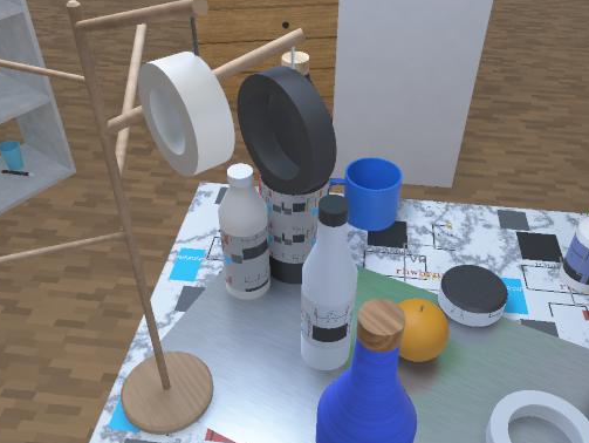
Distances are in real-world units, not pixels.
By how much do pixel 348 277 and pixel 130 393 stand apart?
0.916 feet

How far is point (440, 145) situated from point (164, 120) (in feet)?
5.677

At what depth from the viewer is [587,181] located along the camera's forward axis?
2.050m

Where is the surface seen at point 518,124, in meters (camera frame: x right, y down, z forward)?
(0.912, -0.394, 2.339)

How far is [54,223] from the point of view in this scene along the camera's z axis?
1870mm

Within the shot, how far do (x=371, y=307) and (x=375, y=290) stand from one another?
1.389 feet

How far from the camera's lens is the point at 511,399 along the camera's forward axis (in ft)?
2.076

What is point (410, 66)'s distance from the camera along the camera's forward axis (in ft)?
5.719

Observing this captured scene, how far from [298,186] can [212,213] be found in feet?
1.487

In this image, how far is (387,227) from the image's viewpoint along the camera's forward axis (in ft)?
2.902

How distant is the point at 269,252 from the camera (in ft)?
2.552

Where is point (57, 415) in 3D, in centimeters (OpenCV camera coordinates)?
(-55.1, 45.1, 135.3)

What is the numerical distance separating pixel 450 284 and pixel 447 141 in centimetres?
123.5

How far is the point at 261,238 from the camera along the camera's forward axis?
2.349 feet

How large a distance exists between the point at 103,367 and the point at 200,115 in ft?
4.428

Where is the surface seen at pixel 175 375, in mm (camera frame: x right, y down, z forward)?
(-137, 177, 668)

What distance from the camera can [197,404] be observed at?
63.9 centimetres

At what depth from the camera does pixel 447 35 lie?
5.472ft
